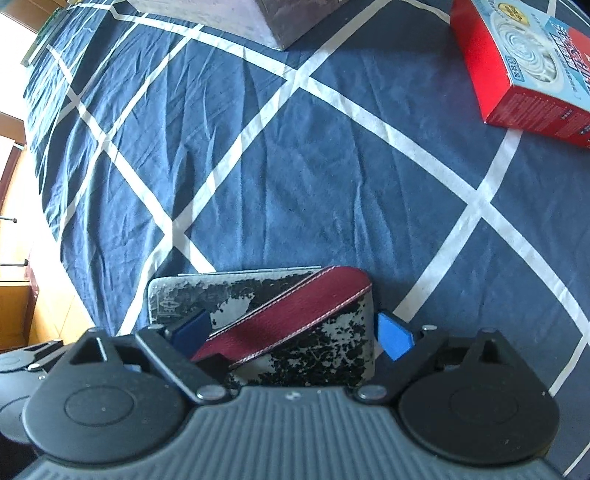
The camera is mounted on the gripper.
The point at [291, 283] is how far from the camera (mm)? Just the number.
135

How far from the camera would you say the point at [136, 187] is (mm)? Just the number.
208

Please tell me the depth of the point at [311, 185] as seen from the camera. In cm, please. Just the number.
17.2

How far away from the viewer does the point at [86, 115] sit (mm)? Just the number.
244

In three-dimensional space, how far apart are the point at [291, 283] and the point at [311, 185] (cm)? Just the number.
6.9

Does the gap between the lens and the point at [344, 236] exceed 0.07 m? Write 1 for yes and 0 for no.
1

